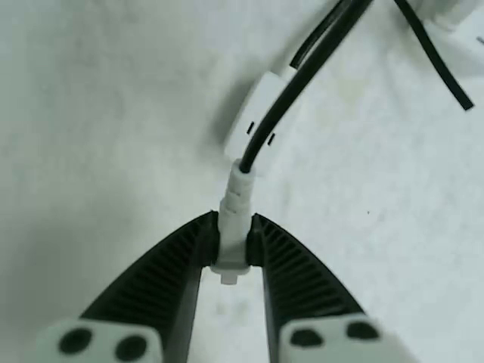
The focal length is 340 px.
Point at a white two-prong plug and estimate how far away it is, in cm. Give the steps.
Location: (231, 246)
Edges: (218, 219), (251, 224)
Apparent span = sqrt((251 - 218)**2 + (224 - 219)**2) = 33 px
Physical span ~ 1.2 cm
Distance from the camera = focal length * physical span / apparent span = 340 * 1.2 / 33 = 12.4 cm
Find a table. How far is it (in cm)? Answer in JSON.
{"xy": [91, 113], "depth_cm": 18.6}
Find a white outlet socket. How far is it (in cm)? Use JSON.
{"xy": [252, 113], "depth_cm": 17.0}
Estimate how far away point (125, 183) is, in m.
0.192
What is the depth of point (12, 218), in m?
0.192
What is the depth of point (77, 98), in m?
0.185
